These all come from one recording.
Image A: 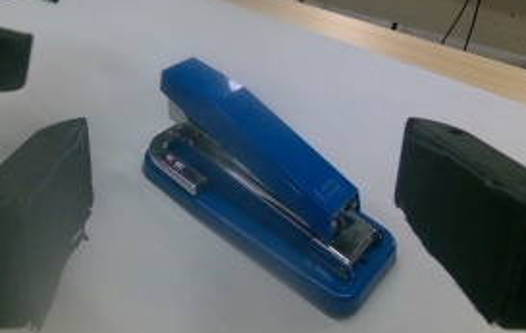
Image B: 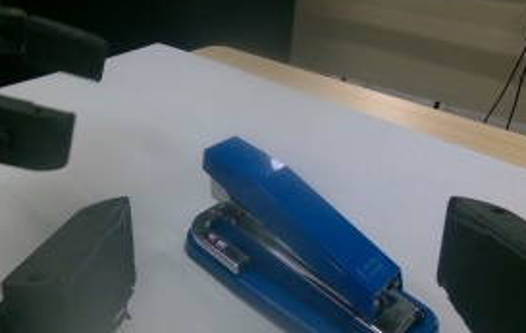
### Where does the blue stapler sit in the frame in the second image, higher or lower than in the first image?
lower

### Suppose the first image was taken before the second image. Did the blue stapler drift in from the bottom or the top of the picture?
the top

